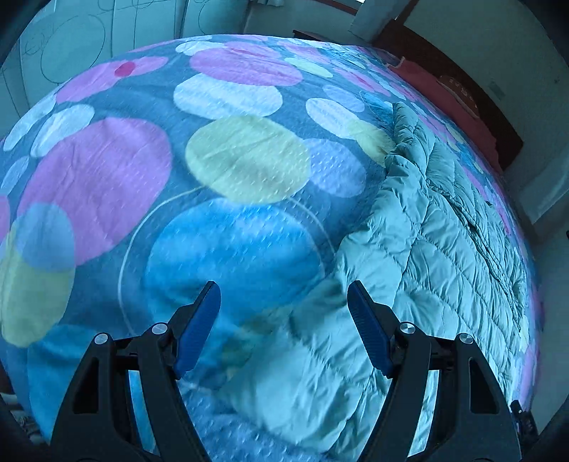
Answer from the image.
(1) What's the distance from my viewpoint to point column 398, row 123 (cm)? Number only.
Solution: 27.7
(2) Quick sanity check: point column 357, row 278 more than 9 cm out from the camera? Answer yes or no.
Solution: Yes.
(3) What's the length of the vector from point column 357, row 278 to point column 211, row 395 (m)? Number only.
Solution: 0.113
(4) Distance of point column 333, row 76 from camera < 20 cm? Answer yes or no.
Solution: No.
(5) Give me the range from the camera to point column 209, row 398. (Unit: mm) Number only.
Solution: 86
